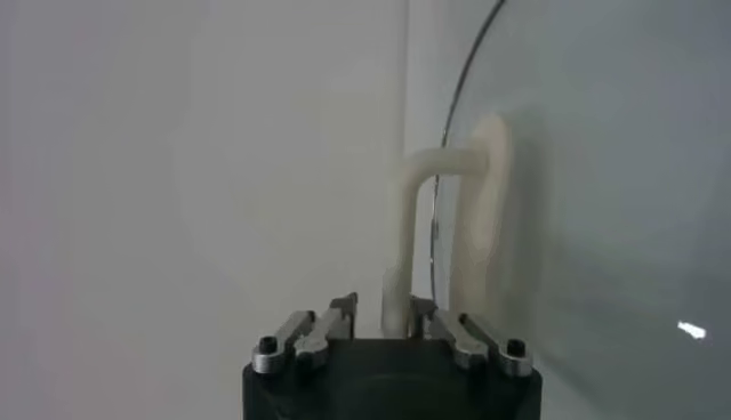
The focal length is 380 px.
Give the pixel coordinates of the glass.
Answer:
(595, 204)

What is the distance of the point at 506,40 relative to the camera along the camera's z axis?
0.202m

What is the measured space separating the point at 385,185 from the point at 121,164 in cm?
33.3

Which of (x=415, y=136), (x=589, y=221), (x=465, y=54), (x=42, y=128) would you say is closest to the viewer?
(x=589, y=221)

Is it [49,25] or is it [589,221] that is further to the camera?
[49,25]

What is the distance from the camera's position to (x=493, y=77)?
0.713 ft

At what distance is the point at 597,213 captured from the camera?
0.446 feet

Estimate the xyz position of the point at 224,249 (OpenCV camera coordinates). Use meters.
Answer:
(-0.189, 0.049, 0.496)

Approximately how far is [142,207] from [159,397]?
27.6 cm

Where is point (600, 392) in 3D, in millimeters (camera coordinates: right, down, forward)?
(83, 64, 132)

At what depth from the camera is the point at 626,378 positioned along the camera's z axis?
122 millimetres

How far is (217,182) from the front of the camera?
0.478 meters

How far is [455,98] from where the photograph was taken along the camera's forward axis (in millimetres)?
276

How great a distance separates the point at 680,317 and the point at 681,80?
2.64 inches

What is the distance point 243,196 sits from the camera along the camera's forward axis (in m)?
0.484

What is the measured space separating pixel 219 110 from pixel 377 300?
12.69 inches

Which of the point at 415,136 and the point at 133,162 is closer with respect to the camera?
the point at 415,136

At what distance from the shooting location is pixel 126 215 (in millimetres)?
478
